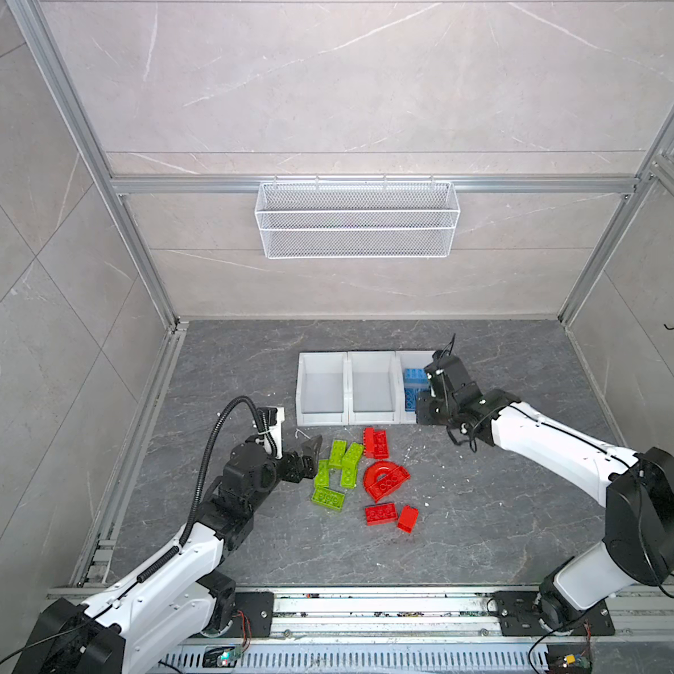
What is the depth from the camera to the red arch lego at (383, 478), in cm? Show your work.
Opposite edges: (366, 490), (400, 465)
True size ≈ 9.2 cm
Size in pixels = sqrt((400 - 366)^2 + (490 - 465)^2) = 42 px
Focal length ≈ 410 px
Depth = focal length * true size / size in pixels = 410 * 9.2 / 42 = 89.8 cm
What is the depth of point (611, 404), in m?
1.104
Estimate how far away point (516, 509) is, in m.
0.879
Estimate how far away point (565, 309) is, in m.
1.246
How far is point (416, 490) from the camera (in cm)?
90.5
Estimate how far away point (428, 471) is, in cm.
92.8
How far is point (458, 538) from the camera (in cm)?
83.9
